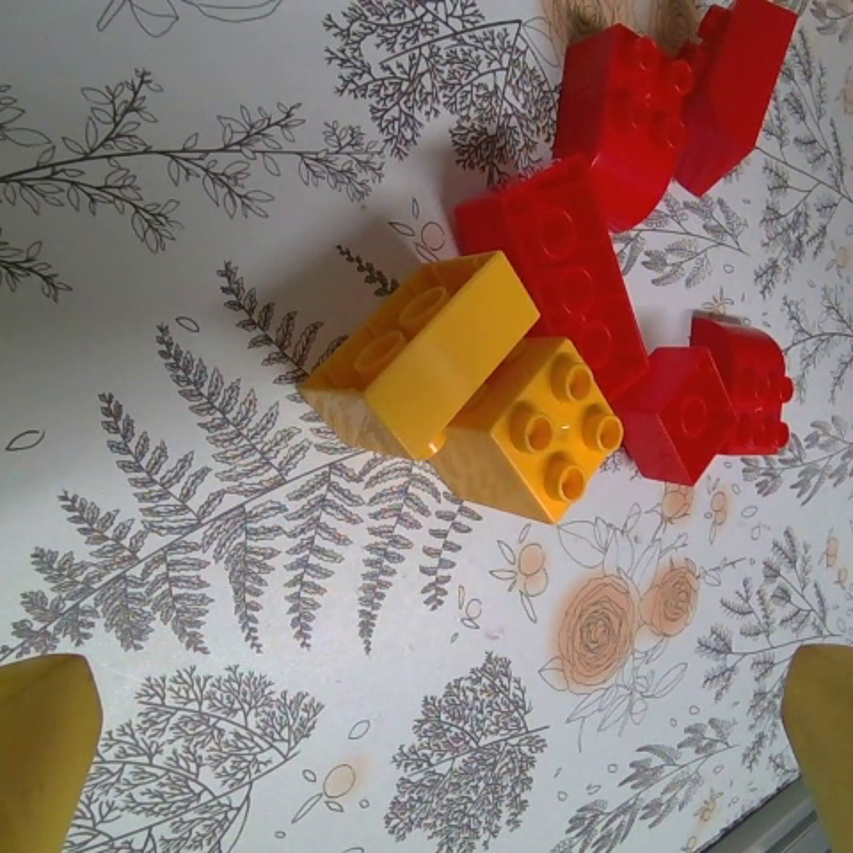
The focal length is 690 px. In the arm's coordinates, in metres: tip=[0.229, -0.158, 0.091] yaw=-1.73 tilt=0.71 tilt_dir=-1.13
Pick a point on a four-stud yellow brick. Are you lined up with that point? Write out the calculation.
Four-stud yellow brick: at (407, 372)
Spot straight below the gripper: (236, 560)
Error right in the image ~ 0.026 m
Error up in the image ~ 0.042 m
Image right, in the arm's axes = (cos(yaw), sin(yaw)) = (cos(-1.73), sin(-1.73)) = (-0.159, -0.987)
Image up, in the arm's axes = (-sin(yaw), cos(yaw)) = (0.987, -0.159)
Move = error right * image right + error up * image up = 0.026 * (-0.159, -0.987) + 0.042 * (0.987, -0.159) = (0.037, -0.032) m
New position = tip + move = (0.229, -0.158) + (0.037, -0.032) = (0.266, -0.190) m
Distance to move = sqrt(0.037**2 + (-0.032)**2) = 0.049 m
Lined up (within 0.02 m)? 0.049 >= 0.02, so no
